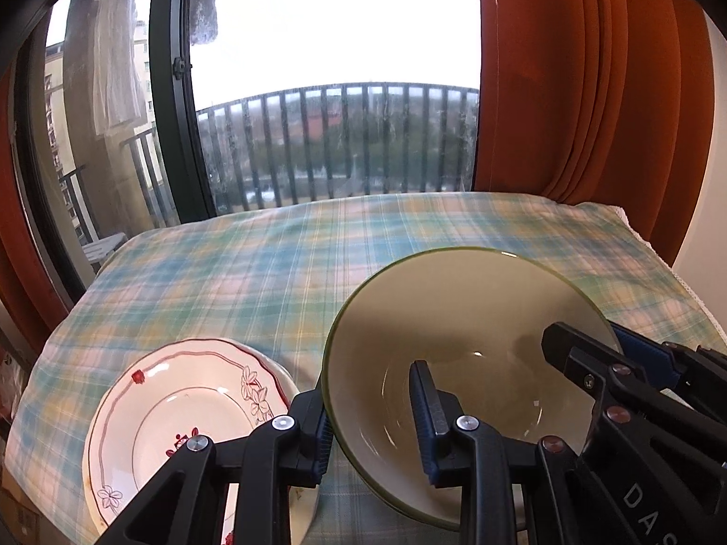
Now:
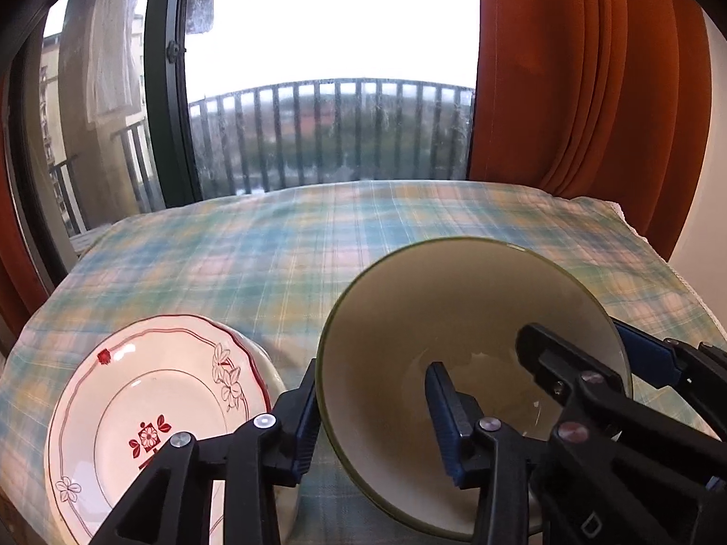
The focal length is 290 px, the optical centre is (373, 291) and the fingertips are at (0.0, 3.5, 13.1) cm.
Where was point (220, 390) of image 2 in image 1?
[249, 406]
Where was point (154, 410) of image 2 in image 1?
[188, 423]
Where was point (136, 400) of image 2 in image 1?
[171, 415]
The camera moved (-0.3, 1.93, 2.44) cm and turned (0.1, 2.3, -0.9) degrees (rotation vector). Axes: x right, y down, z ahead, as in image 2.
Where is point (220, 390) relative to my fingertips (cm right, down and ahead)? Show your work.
In image 1: (249, 406)
Lens distortion: too large to triangulate
Depth ≈ 14.4 cm
Right of the camera ≈ -8.8 cm
Down from the camera ≈ 5.7 cm
Offset = (right, down, depth) - fingertips = (-8.8, 5.7, 14.4) - (0.0, 3.5, 13.1) = (-8.8, 2.2, 1.3) cm
Would the fingertips close on that exact spot? no
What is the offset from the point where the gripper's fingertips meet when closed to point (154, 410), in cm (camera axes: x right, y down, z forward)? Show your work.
In image 1: (188, 423)
Lens distortion: too large to triangulate
Depth ≈ 14.3 cm
Right of the camera ≈ -14.9 cm
Down from the camera ≈ 8.1 cm
Offset = (right, down, depth) - fingertips = (-14.9, 8.1, 14.3) - (0.0, 3.5, 13.1) = (-14.9, 4.6, 1.2) cm
Would the fingertips close on that exact spot? no
